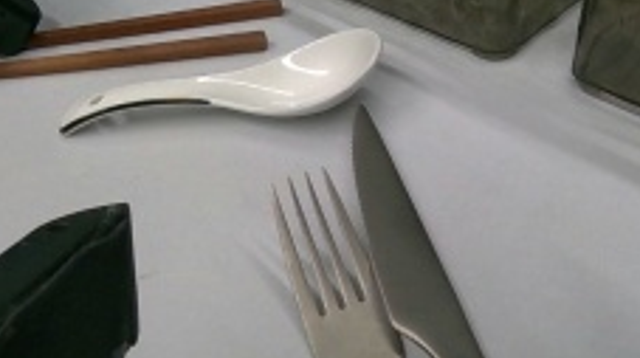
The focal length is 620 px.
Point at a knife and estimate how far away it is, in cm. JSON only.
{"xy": [427, 314], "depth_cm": 16.5}
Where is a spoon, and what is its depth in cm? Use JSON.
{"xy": [305, 80], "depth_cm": 23.0}
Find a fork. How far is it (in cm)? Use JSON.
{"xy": [356, 342], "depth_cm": 16.3}
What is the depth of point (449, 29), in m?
0.251
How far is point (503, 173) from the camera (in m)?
0.202
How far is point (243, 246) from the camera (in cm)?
19.4
